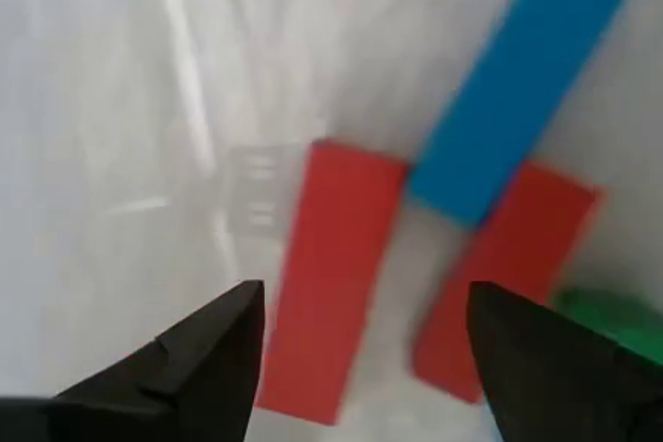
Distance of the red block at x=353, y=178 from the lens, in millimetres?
Somewhere near 139 millimetres.
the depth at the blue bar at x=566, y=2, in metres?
Roughly 0.12 metres from the viewpoint.
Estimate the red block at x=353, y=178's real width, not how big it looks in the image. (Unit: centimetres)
Roughly 3 centimetres.
